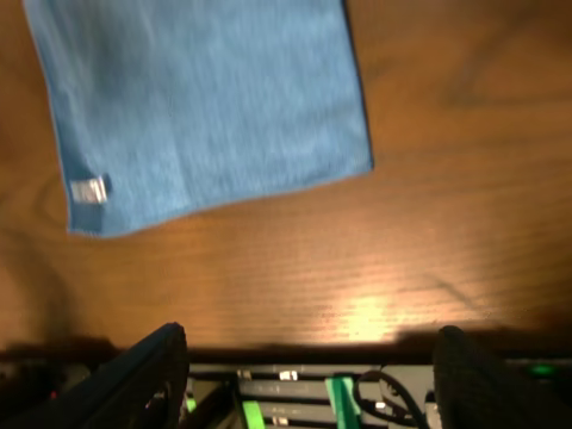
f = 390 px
Camera-wise, point (541, 225) or point (420, 244), which is closer?
[A] point (420, 244)
[B] point (541, 225)
B
Distance of point (365, 348) from the lens?
[A] 29 centimeters
[B] 45 centimeters
A
What's the camera depth reading for point (92, 396)?
[A] 27 centimeters
[B] 13 centimeters
[C] 3 centimeters
[D] 6 centimeters
D
